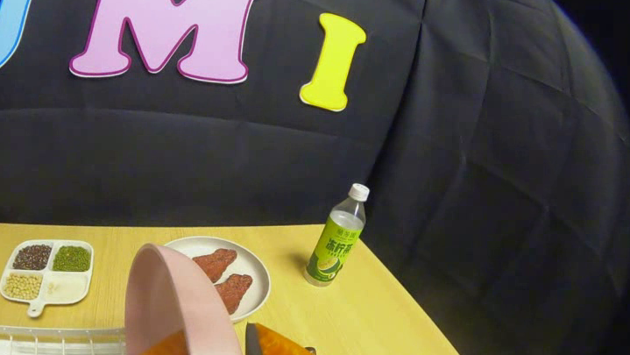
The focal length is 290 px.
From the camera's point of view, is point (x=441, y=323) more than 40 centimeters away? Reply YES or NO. YES
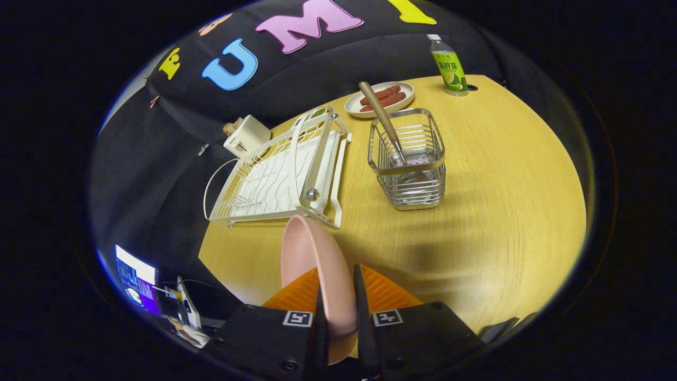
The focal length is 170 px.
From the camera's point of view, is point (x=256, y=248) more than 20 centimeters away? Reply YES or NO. YES
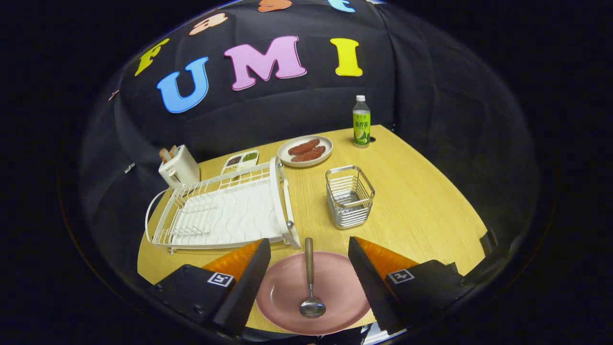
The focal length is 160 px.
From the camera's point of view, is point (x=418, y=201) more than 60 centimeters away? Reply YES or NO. NO
